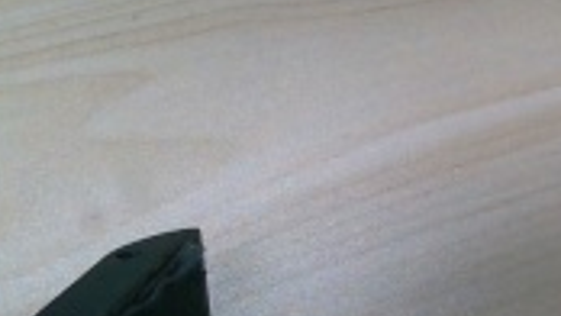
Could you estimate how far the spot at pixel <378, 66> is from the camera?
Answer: about 5.4 in
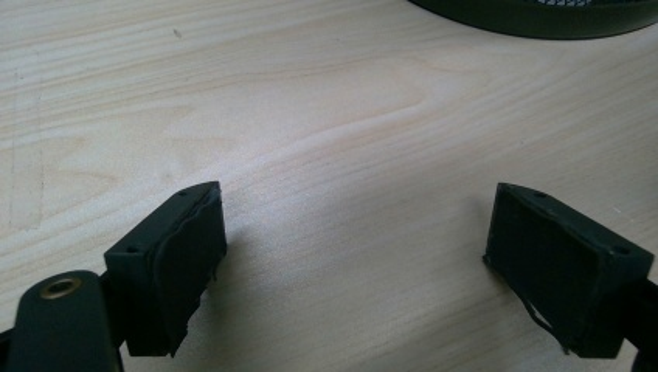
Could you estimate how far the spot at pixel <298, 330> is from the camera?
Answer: about 3.8 in
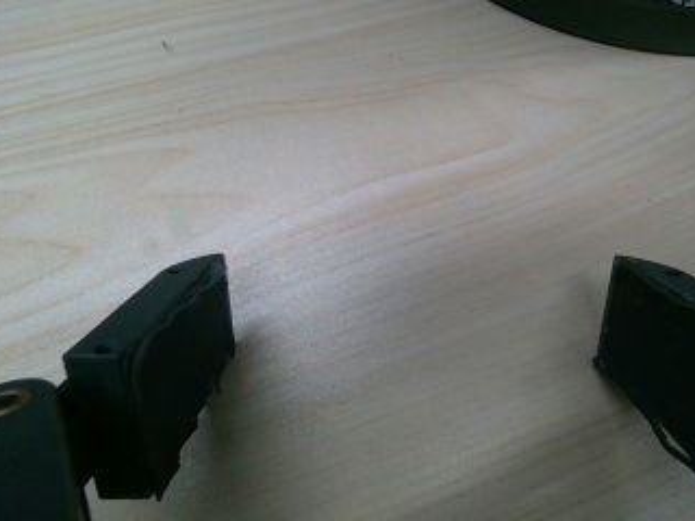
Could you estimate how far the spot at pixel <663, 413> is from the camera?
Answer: about 2.9 in
